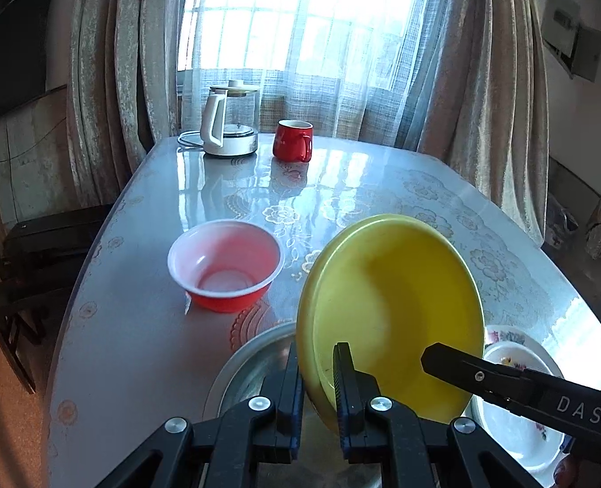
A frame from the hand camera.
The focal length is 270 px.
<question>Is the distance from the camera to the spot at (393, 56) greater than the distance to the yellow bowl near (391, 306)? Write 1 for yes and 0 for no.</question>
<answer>1</answer>
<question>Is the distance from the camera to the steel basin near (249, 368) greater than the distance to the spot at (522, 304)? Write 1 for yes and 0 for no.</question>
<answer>0</answer>
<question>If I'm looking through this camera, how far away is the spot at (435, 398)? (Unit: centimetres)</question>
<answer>Estimated at 12.1 cm.</answer>
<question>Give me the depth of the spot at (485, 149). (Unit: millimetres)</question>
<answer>It's 906 mm away.</answer>
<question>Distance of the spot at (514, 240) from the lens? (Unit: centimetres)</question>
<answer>Its depth is about 52.2 cm.</answer>
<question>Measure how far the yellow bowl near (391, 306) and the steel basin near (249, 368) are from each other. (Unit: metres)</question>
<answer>About 0.105 m apart.</answer>
